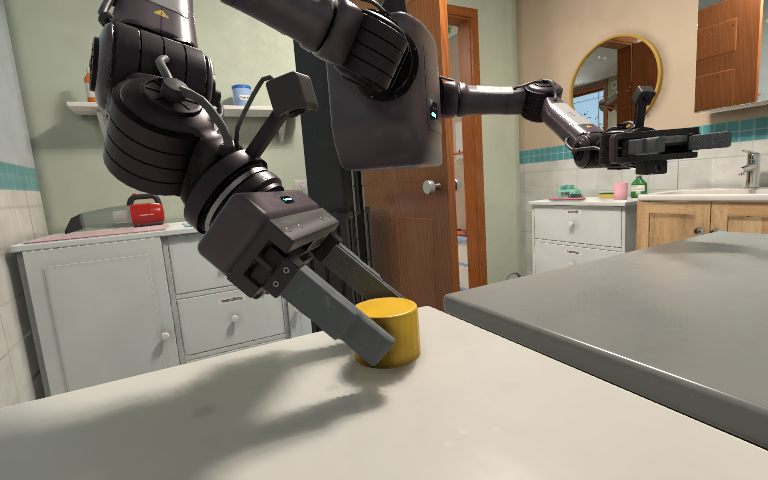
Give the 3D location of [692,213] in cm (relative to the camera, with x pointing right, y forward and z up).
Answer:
(129.5, 165.6, 11.1)

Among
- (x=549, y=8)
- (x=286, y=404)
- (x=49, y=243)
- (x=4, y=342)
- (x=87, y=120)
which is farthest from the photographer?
(x=549, y=8)

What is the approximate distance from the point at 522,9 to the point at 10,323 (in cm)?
329.7

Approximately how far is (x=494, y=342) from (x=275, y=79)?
24.1 cm

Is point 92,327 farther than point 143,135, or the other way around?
point 92,327

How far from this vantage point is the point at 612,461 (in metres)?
0.169

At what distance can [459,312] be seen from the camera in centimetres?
41.0

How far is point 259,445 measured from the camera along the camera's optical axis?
0.196 metres

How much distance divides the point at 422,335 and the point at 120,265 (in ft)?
4.921

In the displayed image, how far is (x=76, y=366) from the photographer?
1.410 meters

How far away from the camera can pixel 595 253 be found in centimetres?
216.8

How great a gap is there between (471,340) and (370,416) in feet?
0.390

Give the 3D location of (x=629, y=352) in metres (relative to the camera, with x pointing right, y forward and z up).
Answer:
(0.166, 0.266, -0.076)

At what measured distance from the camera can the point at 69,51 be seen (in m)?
1.735

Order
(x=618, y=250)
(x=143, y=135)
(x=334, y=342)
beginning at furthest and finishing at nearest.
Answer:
(x=618, y=250) → (x=334, y=342) → (x=143, y=135)

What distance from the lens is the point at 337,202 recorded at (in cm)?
86.9

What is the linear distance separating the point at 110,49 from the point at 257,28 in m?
2.098

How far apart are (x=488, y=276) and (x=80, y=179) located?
253.2 centimetres

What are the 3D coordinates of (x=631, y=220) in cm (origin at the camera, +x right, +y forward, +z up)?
(127.0, 202.4, 10.0)

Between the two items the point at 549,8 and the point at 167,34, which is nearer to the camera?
the point at 167,34

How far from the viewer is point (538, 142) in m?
2.839

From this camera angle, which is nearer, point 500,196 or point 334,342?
point 334,342

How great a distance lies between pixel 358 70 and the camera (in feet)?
1.969
